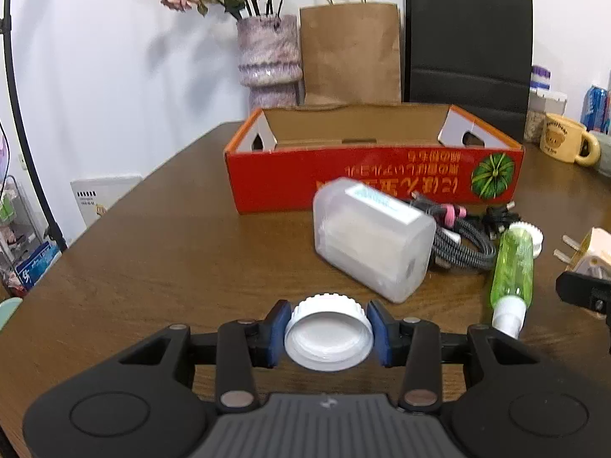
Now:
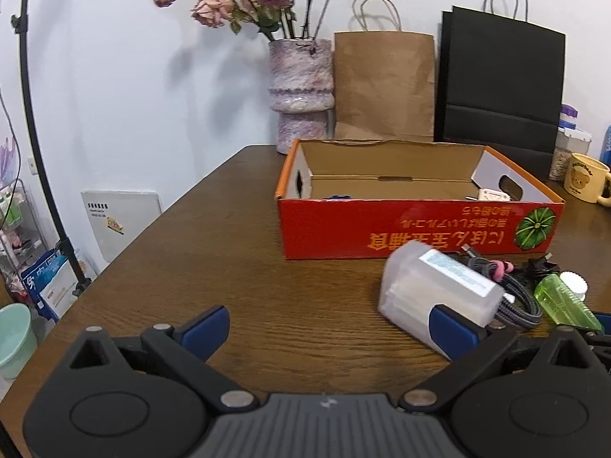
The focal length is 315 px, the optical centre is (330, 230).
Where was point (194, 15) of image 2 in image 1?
[163, 1]
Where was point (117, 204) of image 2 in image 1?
[104, 190]
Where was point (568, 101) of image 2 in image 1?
[539, 62]
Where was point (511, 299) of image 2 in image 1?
[457, 239]
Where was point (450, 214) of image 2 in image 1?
[395, 160]
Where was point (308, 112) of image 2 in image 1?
[276, 85]
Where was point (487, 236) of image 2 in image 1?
[440, 184]
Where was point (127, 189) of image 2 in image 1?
[112, 175]
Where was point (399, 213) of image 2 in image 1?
[344, 161]
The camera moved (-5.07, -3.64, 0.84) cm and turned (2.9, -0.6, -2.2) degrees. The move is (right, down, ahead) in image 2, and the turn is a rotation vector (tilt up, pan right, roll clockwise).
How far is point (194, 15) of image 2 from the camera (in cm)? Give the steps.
Same point in image 1: (163, 1)
Lens distortion: too large to triangulate
Depth by eye ≈ 41.6 cm
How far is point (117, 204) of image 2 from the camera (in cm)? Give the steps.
Same point in image 1: (104, 190)
Lens distortion: too large to triangulate
Depth by eye ≈ 93.0 cm
